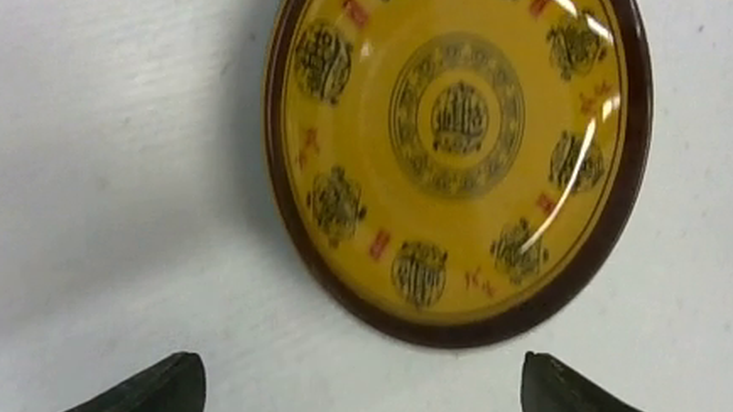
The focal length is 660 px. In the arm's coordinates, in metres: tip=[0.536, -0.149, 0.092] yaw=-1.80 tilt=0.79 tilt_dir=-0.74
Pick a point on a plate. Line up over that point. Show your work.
Plate: at (458, 108)
Where the gripper would land: (264, 299)
Gap right in the picture ≈ 0.066 m
Gap up in the picture ≈ 0.061 m
Picture right, in the arm's axes = (cos(yaw), sin(yaw)) = (cos(-1.80), sin(-1.80)) = (-0.227, -0.974)
Picture up, in the arm's axes = (-sin(yaw), cos(yaw)) = (0.974, -0.227)
Move = gap right × picture right + gap up × picture up = 0.066 × (-0.227, -0.974) + 0.061 × (0.974, -0.227) = (0.044, -0.078) m
Target = tip + move = (0.536, -0.149) + (0.044, -0.078) = (0.580, -0.227) m
Length of the move = √(0.044² + (-0.078)²) = 0.090 m
Lined up before moving (within 0.02 m)? 0.090 ≥ 0.02, so no
